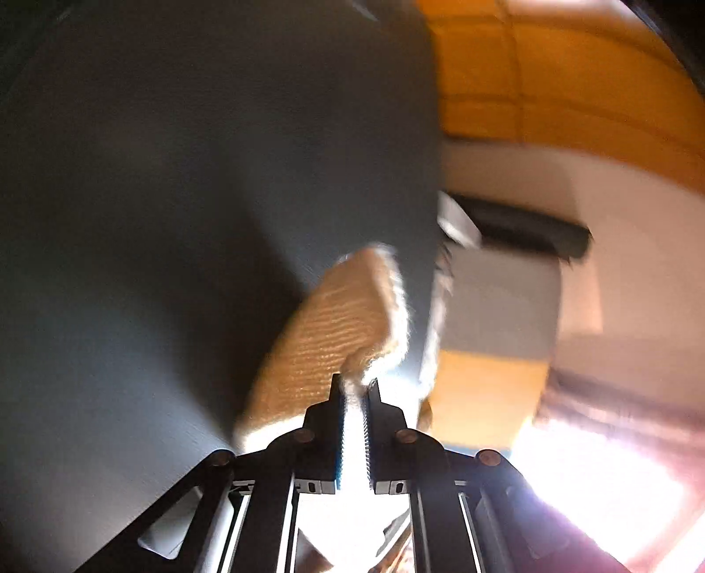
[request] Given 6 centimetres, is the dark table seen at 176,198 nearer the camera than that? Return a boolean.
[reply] false
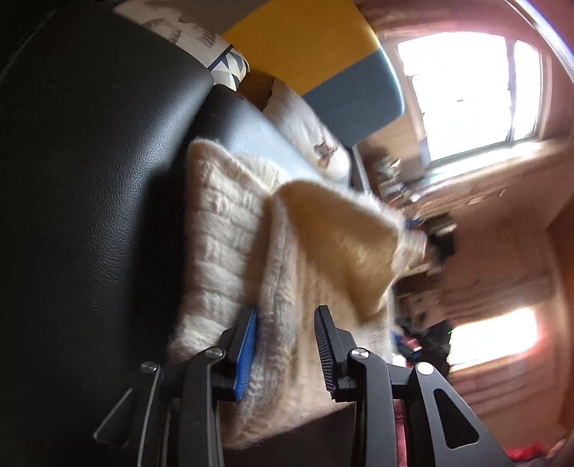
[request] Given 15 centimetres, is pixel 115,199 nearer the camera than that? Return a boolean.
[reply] true
